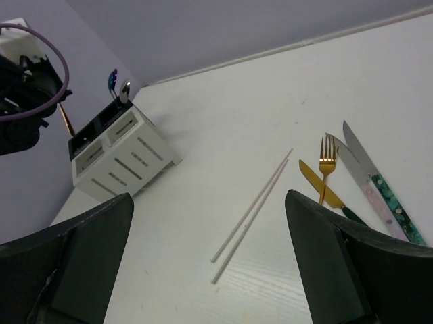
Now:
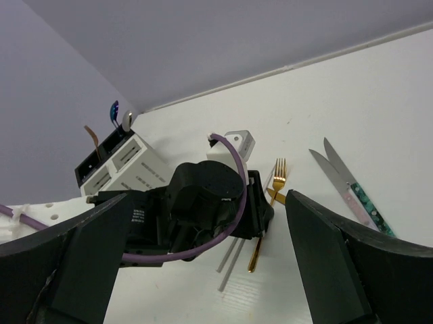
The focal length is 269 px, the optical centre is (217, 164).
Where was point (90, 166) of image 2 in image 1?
[84, 138]
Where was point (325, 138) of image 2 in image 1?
[344, 121]
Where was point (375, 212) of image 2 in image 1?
[400, 210]
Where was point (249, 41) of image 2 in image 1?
[265, 9]
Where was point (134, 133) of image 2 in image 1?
[132, 105]
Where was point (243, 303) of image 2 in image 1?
[239, 300]
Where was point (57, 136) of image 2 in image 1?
hidden
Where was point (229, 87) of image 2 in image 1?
[240, 62]
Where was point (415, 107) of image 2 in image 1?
out of view
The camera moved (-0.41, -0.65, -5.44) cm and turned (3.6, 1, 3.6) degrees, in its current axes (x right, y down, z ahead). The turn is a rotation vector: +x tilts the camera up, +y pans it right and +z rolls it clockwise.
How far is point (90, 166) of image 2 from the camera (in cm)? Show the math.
In image 1: (84, 138)
Lens distortion: small
Corrected for the turn = (84, 138) rotated by (-3.6, -1, -3.6) degrees = (78, 163)
Shift in x = 78 - 90 = -12 px
Pixels from centre = 78 - 217 = -139 px
Depth = (focal length × move right - pixels from centre × move ahead) / shift = (269 × (-0.41) - (-139) × (-5.44)) / (-12) = (-110.29 - 756.16) / (-12) = -866.45 / (-12) = 72.2 cm
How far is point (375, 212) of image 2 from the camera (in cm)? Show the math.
In image 1: (400, 210)
Lens distortion: small
Corrected for the turn = (400, 210) rotated by (-3.6, -1, -3.6) degrees = (398, 215)
Shift in x = 398 - 375 = 23 px
Pixels from centre = 398 - 217 = 181 px
Depth = (focal length × move right - pixels from centre × move ahead) / shift = (269 × (-0.41) - 181 × (-5.44)) / 23 = (-110.29 - (-984.64)) / 23 = 874.35 / 23 = 38.0 cm
